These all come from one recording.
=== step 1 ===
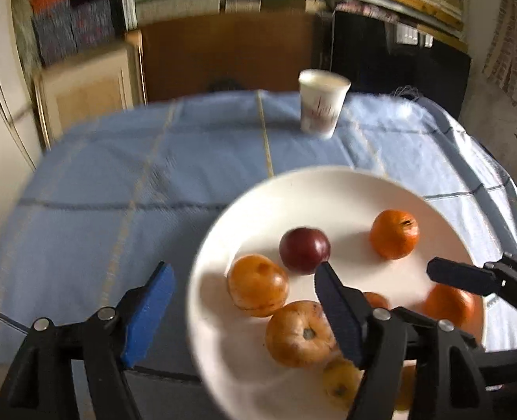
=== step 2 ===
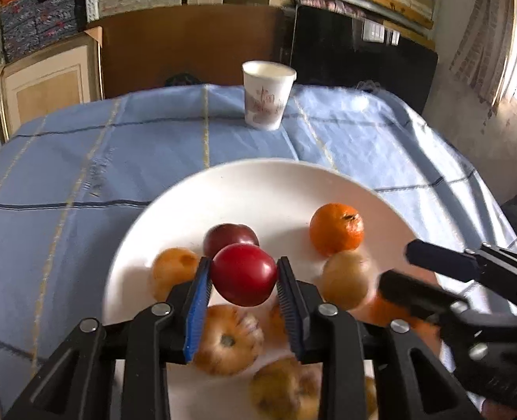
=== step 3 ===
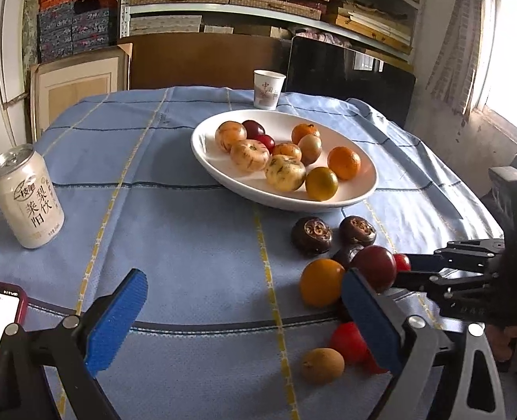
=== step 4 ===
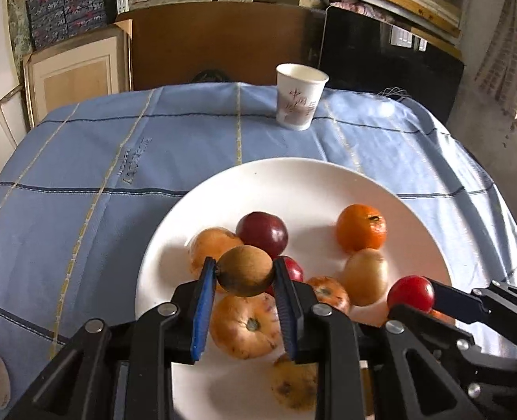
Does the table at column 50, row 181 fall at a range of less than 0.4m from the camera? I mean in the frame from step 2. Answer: yes
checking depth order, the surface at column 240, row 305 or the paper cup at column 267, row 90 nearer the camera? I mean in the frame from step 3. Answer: surface at column 240, row 305
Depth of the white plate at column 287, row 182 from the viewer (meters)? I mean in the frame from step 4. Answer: 0.234
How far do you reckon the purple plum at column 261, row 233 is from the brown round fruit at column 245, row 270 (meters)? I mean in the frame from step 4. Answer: 0.062
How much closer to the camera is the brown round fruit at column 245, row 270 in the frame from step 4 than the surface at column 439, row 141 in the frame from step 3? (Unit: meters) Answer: 1.163
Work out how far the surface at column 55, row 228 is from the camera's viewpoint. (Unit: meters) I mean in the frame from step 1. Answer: 0.211
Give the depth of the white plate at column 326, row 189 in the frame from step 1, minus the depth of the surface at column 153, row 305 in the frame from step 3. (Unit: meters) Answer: 0.073
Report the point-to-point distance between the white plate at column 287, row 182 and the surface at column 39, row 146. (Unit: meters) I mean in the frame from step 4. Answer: 0.388
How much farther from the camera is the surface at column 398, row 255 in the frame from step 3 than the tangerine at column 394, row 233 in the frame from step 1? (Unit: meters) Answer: 0.029
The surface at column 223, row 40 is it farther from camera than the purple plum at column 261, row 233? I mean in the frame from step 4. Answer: yes
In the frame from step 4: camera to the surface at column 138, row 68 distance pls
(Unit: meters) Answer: 0.880
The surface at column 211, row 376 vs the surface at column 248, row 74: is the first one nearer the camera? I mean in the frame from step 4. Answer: yes
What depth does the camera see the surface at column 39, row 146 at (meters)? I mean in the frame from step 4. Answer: 0.260
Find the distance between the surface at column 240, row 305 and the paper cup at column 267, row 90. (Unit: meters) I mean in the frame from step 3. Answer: 0.457
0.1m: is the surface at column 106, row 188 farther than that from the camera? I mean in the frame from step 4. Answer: yes
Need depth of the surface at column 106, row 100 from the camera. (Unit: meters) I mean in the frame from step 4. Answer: 0.358
